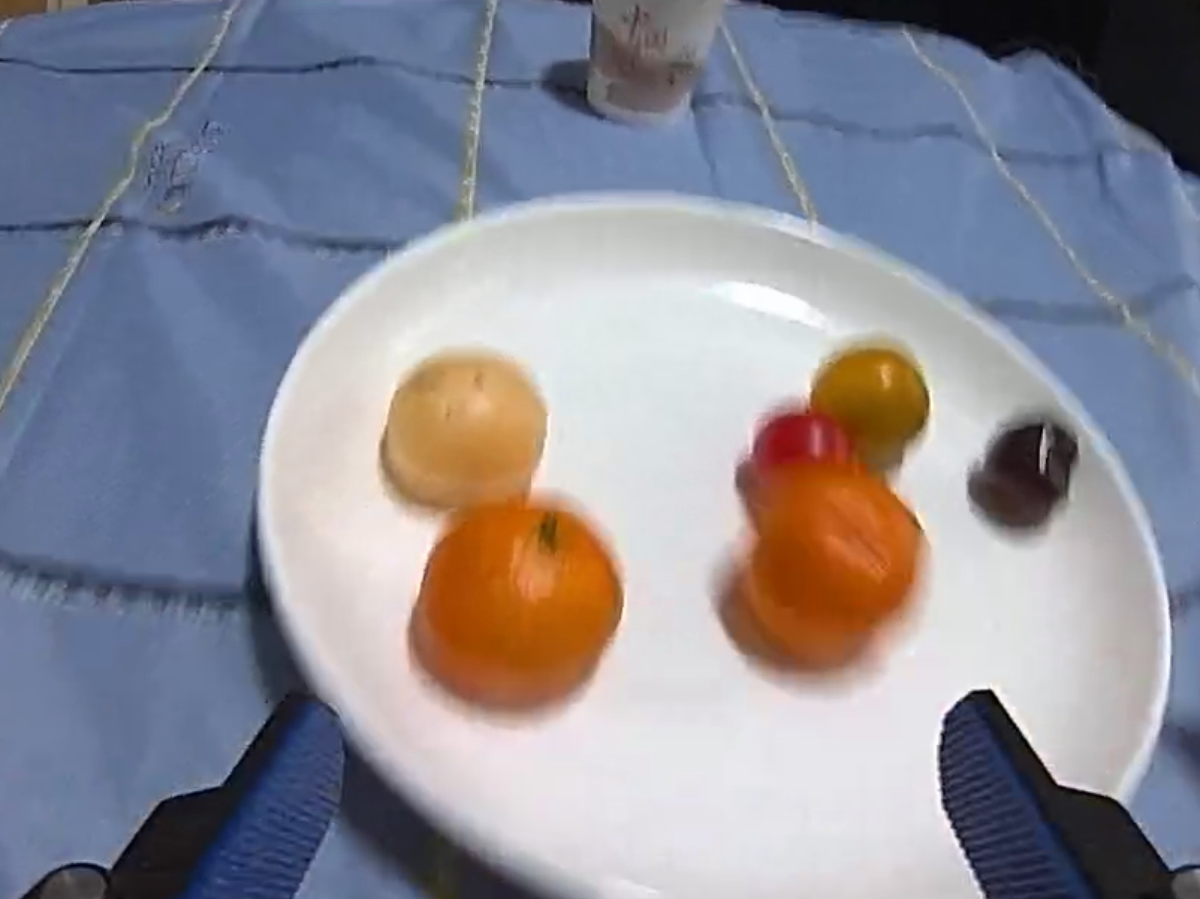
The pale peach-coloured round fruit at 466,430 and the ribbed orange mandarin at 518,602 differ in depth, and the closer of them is the ribbed orange mandarin.
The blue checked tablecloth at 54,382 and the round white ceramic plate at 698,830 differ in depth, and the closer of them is the round white ceramic plate.
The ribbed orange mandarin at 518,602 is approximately 1.7 in in width.
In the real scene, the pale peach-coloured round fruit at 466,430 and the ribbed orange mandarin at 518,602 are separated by 2.3 in, point to point.
